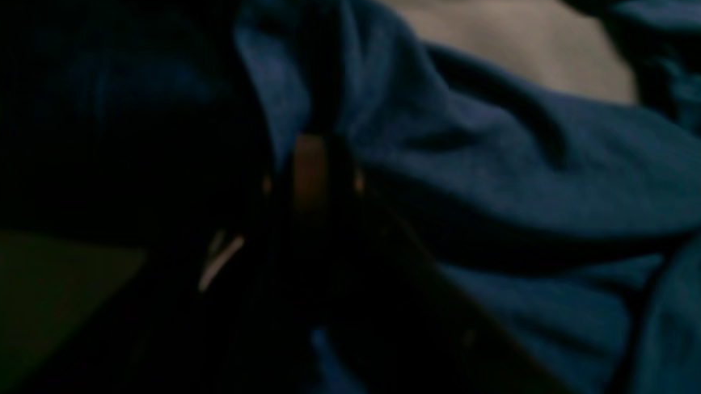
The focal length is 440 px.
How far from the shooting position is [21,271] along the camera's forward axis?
92mm

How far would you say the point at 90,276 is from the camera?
99 mm

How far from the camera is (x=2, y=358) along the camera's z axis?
87 mm

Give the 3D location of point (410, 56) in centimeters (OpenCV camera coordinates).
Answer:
(2.1, -5.0, 16.2)

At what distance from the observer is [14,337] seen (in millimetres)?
89

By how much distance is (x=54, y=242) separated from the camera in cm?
9.7

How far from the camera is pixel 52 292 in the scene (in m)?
0.095

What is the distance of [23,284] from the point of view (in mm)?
92

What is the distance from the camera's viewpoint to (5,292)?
89 millimetres

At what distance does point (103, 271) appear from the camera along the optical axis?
10.1cm
